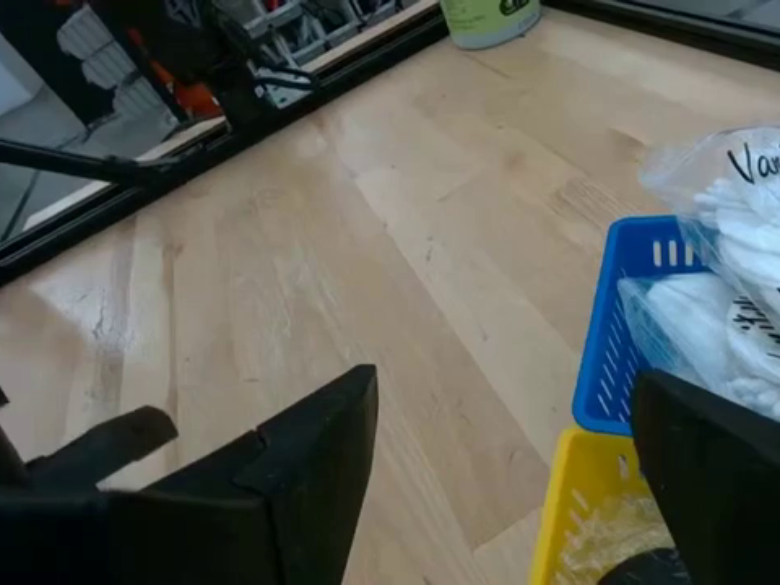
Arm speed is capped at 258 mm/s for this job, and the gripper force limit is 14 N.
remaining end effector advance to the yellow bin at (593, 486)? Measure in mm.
The yellow bin at (593, 486) is 50 mm ahead.
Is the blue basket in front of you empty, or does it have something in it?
The blue basket has clear plastic bags of white items in it.
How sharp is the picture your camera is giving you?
The picture is somewhat soft, with little fine detail, but the main objects are still clear.
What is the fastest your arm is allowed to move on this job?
258 mm/s
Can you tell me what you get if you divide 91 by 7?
Dividing 91 by 7 gives 13.
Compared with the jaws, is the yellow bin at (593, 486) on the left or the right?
It's right for the yellow bin at (593, 486).
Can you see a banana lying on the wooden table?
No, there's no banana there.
